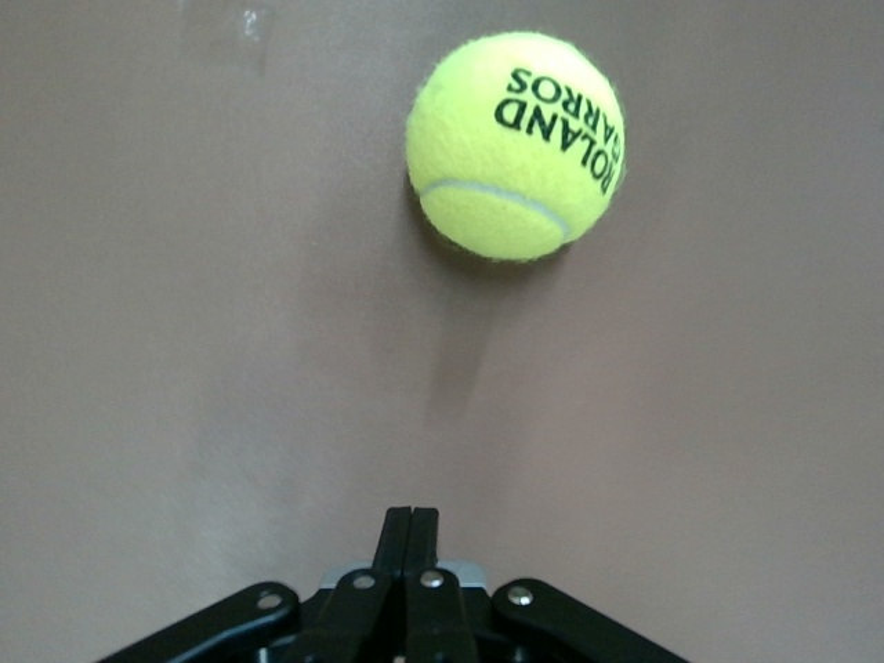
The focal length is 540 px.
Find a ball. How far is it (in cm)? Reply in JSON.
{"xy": [514, 145], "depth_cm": 14.3}
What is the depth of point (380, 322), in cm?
20.7
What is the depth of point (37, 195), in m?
0.186
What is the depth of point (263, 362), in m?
0.204
